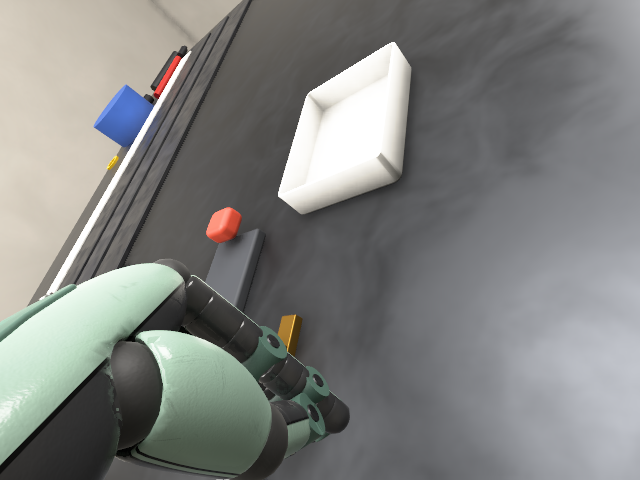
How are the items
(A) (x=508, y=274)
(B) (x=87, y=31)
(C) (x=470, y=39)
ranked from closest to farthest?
(A) (x=508, y=274) → (C) (x=470, y=39) → (B) (x=87, y=31)

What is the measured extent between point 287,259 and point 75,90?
184.3cm

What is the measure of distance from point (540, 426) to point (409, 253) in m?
0.113

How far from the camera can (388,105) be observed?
0.287 metres

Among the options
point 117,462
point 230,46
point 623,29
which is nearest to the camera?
point 623,29

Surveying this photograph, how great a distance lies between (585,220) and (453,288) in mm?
68

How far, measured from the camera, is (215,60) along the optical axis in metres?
0.847

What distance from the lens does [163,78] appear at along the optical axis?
1.129 metres

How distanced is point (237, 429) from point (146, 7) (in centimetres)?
252.4

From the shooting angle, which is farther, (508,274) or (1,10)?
(1,10)

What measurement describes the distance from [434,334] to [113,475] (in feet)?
0.984

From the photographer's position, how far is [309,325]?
0.874 ft

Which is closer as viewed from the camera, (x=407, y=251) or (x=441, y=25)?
(x=407, y=251)

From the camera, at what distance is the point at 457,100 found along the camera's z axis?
283mm

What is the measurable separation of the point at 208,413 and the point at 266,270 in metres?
0.259

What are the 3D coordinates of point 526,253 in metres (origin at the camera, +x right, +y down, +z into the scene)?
(0.101, 0.007, 0.193)

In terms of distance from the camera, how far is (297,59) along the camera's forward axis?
21.35 inches

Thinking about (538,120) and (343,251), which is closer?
(538,120)

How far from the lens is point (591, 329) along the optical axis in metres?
0.160

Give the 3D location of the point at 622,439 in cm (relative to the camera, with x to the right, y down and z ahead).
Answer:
(10.5, 6.9, 13.7)

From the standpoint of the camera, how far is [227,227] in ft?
1.144

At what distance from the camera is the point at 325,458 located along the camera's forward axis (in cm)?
20.8

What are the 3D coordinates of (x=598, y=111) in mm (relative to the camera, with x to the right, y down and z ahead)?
(145, -67, 206)
